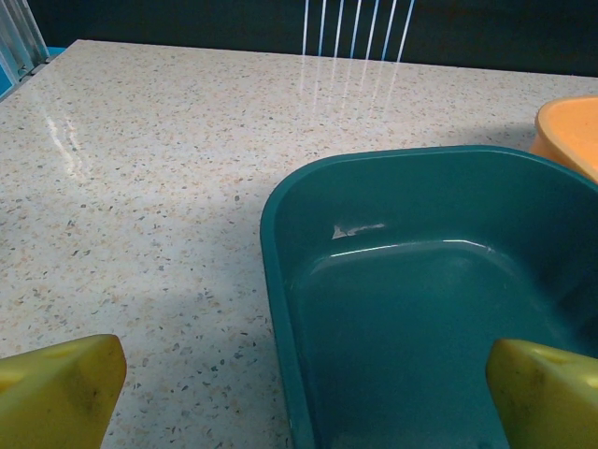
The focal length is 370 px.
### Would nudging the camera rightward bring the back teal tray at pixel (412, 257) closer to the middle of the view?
yes

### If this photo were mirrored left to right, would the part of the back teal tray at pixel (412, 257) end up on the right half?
no

